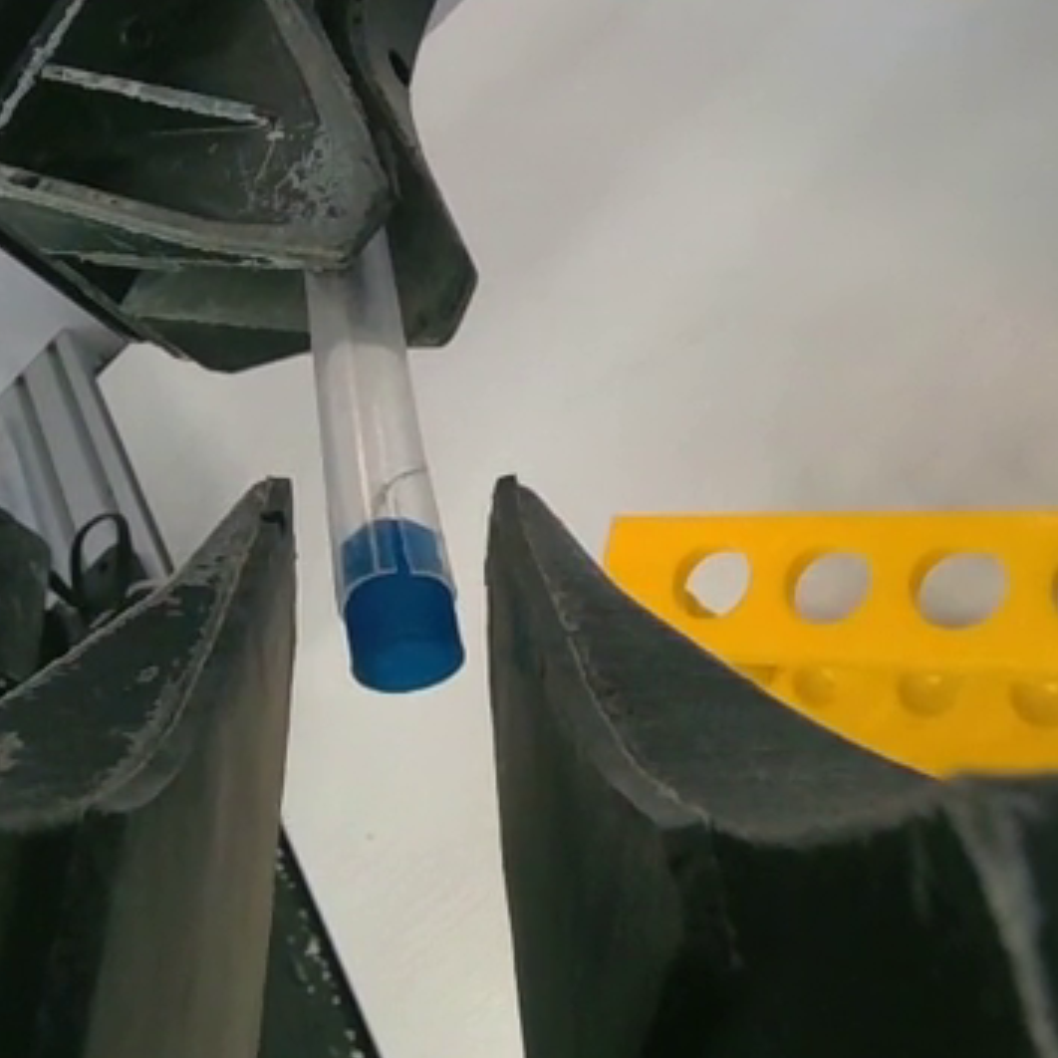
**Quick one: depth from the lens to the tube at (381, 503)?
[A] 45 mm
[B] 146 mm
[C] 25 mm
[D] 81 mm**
B

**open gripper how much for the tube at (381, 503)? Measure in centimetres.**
1.2 cm

